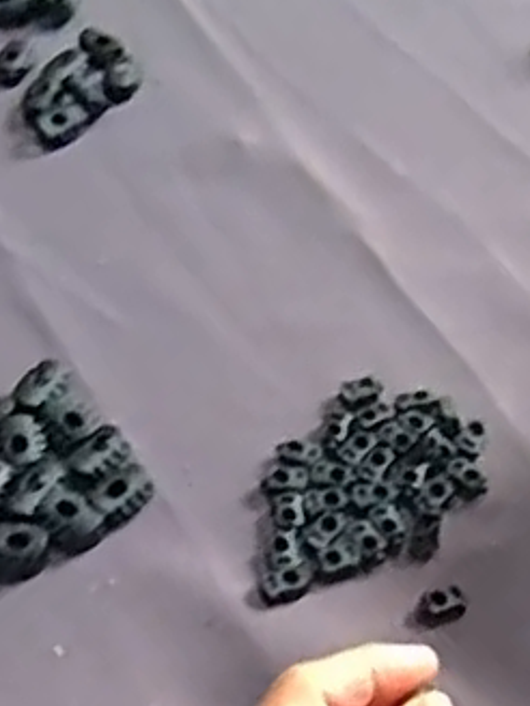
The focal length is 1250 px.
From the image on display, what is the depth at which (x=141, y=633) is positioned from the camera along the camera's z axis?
1.301 feet

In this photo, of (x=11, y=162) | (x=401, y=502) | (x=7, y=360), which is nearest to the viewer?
(x=401, y=502)

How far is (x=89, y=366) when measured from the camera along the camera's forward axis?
47.0 centimetres

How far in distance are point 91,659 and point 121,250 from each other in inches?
7.21

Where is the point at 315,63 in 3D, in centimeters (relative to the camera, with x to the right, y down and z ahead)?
(2.4, -13.7, 59.4)

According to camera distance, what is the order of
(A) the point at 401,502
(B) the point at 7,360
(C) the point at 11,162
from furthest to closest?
1. (C) the point at 11,162
2. (B) the point at 7,360
3. (A) the point at 401,502

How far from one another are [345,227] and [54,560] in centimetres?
18.7

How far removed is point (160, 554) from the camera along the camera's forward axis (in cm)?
41.7

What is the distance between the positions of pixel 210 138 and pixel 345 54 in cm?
9.1

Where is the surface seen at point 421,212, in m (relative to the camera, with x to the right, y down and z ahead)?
(0.066, -0.059, 0.526)

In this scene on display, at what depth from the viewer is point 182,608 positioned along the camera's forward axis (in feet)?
1.318

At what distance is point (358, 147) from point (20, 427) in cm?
20.2

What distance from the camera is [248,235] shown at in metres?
0.516

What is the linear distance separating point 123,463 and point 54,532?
3.4 centimetres

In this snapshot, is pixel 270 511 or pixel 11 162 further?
pixel 11 162

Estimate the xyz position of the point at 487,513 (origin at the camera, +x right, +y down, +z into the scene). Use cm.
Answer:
(7.6, 5.5, 42.1)

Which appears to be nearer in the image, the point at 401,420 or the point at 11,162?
the point at 401,420

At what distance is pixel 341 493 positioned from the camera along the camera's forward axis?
1.393ft

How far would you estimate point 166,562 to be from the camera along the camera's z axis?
0.414 metres

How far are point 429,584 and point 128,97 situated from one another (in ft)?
0.917

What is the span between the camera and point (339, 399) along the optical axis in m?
0.454

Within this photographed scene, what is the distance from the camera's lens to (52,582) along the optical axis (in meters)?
0.412

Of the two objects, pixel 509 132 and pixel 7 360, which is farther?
pixel 509 132
